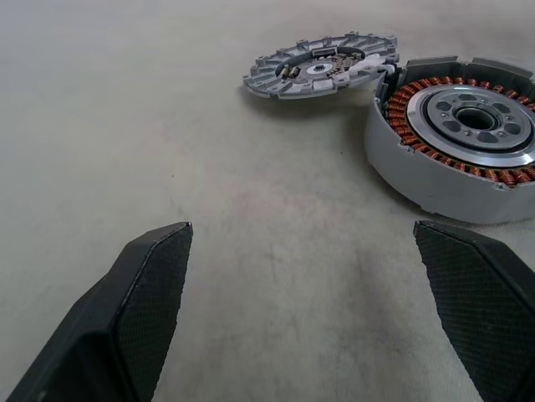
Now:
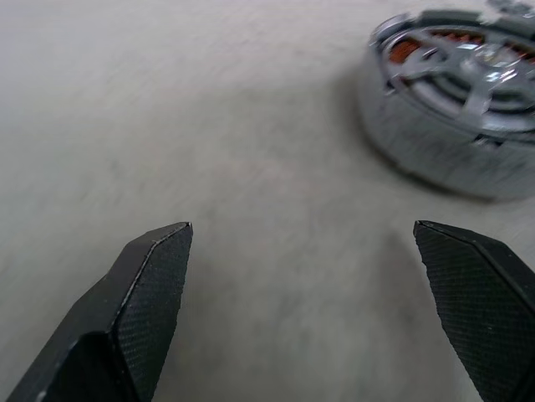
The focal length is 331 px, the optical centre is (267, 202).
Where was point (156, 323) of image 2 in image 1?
on the gripper
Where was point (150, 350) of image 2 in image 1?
on the gripper
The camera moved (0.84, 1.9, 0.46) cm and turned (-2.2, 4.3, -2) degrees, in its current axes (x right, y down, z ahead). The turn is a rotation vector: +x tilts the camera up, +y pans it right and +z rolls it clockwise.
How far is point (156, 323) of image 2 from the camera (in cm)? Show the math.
Match in image 1: it moves with the camera, so can't triangulate
Depth by eye ~ 7.1 cm
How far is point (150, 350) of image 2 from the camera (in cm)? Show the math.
Match in image 1: it moves with the camera, so can't triangulate
Depth by eye ~ 6.8 cm
